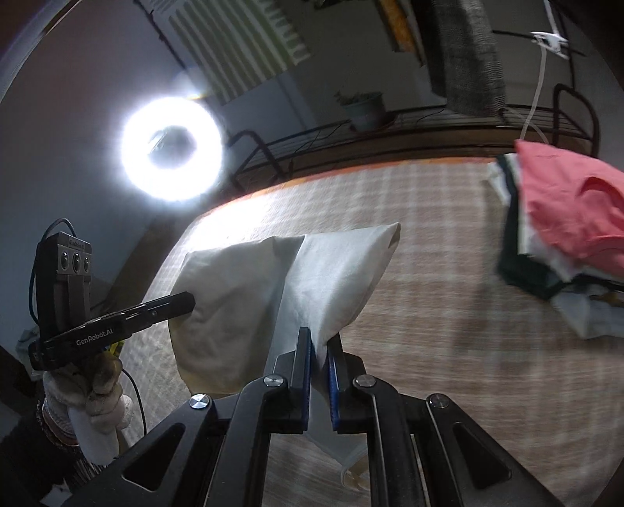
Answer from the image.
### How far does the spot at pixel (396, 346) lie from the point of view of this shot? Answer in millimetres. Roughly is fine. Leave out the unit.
193

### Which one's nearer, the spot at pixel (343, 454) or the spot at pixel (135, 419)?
spot at pixel (343, 454)

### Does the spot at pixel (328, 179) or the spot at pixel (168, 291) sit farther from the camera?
spot at pixel (168, 291)

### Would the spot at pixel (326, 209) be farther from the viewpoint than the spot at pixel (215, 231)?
no

